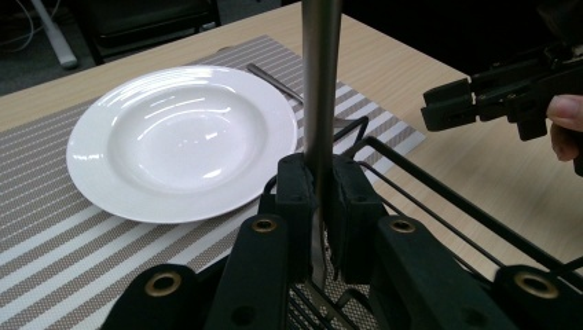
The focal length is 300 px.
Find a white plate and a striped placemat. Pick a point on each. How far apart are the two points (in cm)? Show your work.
White plate: pixel (183, 138), depth ~ 31.7 cm
Striped placemat: pixel (76, 250), depth ~ 23.9 cm
Gap in the image plane ~ 11.5 cm
Depth gap = 31.7 - 23.9 = 7.8 cm
Straight-line distance = sqrt(gap in the image plane**2 + depth gap**2) = sqrt(11.5**2 + 7.8**2) = 13.9 cm
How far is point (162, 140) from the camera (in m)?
0.313
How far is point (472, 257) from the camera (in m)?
0.256
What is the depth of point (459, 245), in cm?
26.2
